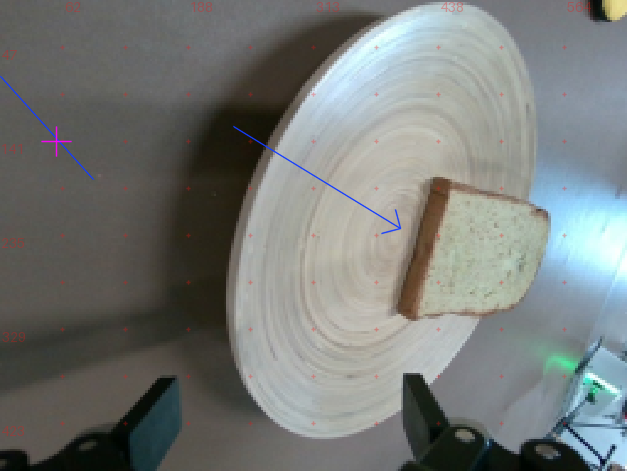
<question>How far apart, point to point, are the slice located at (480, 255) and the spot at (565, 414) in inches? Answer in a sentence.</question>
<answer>In the real scene, the slice located at (480, 255) and the spot at (565, 414) are separated by 41.6 inches, point to point.</answer>
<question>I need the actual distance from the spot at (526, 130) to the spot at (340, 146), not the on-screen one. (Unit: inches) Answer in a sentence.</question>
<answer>The segment joining the spot at (526, 130) and the spot at (340, 146) has a length of 7.7 inches.</answer>
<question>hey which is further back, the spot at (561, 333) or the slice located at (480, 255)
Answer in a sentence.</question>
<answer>Depth comparison of the spot at (561, 333) and the slice located at (480, 255): the farther is the spot at (561, 333).</answer>
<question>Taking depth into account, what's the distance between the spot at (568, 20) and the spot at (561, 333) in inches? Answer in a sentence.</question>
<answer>The segment joining the spot at (568, 20) and the spot at (561, 333) has a length of 25.0 inches.</answer>
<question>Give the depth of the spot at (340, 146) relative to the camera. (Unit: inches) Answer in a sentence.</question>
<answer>The spot at (340, 146) lies at roughly 8.4 inches from the camera.</answer>
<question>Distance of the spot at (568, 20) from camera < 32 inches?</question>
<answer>Yes.</answer>
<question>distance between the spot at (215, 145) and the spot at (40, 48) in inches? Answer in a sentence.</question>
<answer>The direct distance between the spot at (215, 145) and the spot at (40, 48) works out to 3.0 inches.</answer>
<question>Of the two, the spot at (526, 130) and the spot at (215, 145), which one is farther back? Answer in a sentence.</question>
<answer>When the spot at (526, 130) and the spot at (215, 145) are compared by camera distance, the farther is the spot at (526, 130).</answer>
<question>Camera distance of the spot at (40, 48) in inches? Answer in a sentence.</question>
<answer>The distance between the lens and the spot at (40, 48) is 5.5 inches.</answer>
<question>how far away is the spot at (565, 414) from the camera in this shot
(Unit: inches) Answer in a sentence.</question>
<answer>The depth at the spot at (565, 414) is 42.1 inches.</answer>
